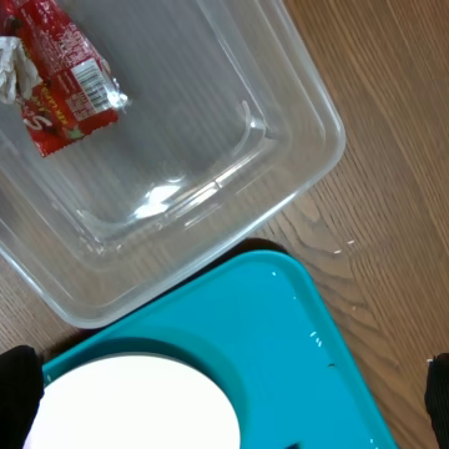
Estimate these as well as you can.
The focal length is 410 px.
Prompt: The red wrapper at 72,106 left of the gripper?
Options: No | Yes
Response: Yes

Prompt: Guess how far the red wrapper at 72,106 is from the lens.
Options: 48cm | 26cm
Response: 26cm

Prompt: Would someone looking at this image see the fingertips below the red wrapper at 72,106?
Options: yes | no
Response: yes

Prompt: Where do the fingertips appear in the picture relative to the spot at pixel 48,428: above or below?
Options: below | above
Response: above

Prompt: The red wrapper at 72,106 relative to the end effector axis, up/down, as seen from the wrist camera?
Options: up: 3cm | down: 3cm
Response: up: 3cm

